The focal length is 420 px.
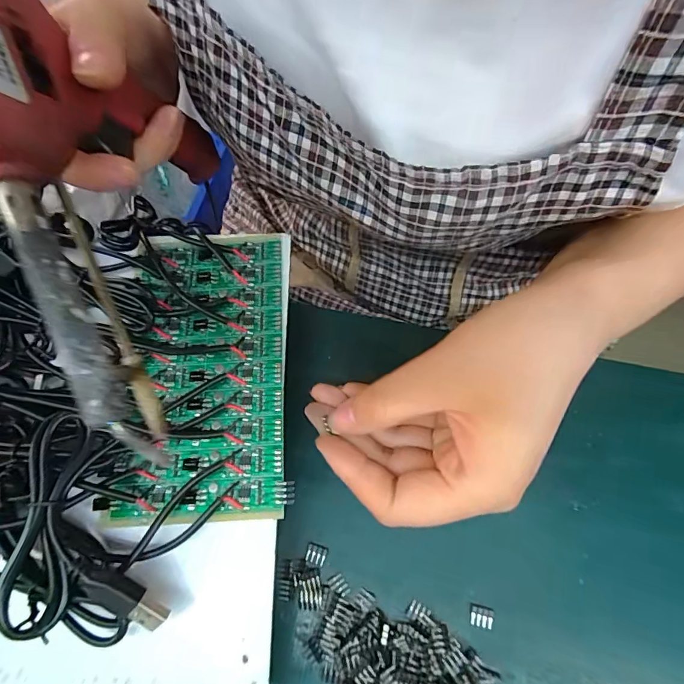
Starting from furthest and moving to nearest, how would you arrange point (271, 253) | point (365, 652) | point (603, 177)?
point (271, 253) > point (365, 652) > point (603, 177)

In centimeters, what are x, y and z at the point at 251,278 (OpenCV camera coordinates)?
(-4.7, -3.3, 22.1)

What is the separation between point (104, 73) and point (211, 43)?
0.046m

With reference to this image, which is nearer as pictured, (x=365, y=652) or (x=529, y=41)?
(x=529, y=41)

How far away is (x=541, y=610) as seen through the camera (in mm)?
193

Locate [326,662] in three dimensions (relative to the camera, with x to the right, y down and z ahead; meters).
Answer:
(-0.007, 0.142, 0.188)

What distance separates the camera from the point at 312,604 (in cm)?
19.8

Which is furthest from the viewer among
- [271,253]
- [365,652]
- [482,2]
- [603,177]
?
[271,253]

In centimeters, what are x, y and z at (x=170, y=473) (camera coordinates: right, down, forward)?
(-7.6, 5.9, 18.8)

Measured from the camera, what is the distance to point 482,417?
0.491ft

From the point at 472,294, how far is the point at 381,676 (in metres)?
0.246

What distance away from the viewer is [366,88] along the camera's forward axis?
0.542ft

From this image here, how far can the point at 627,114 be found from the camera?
140 mm

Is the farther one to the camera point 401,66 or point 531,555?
point 531,555

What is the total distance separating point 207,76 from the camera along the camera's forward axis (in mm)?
201

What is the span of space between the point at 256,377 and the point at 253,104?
0.125 metres

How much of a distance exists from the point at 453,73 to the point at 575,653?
245 mm

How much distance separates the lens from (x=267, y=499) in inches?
7.18

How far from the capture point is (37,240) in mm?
131

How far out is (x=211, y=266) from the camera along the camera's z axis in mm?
224

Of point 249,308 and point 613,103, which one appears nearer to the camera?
point 613,103

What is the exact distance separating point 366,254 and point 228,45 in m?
0.177
